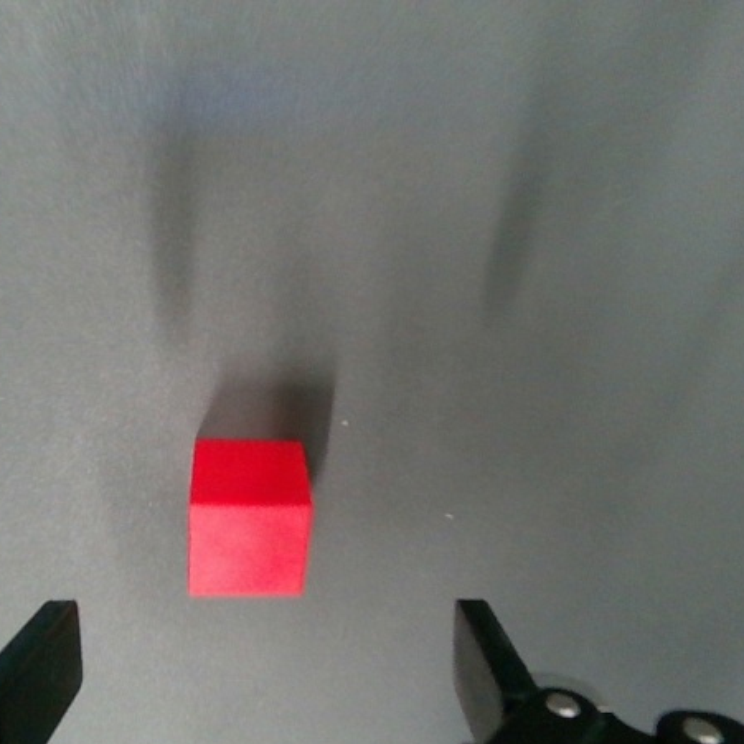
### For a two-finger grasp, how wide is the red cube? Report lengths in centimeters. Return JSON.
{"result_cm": 3.3}

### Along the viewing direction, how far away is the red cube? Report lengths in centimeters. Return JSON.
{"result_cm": 17.9}

